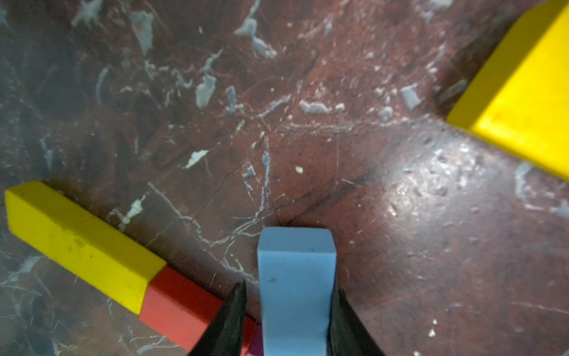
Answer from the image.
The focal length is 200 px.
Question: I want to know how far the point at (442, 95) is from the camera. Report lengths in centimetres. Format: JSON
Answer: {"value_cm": 6.3}

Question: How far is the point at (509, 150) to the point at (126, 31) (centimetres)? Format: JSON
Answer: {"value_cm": 13.6}

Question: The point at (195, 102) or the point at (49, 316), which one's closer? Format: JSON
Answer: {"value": "point at (195, 102)"}

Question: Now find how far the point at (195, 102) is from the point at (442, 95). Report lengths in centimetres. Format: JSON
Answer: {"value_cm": 8.9}

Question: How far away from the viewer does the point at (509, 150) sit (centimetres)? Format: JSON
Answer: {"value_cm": 5.5}

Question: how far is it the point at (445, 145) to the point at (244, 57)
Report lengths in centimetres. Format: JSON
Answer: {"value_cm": 7.6}

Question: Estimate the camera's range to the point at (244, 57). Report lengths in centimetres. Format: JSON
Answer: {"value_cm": 7.3}

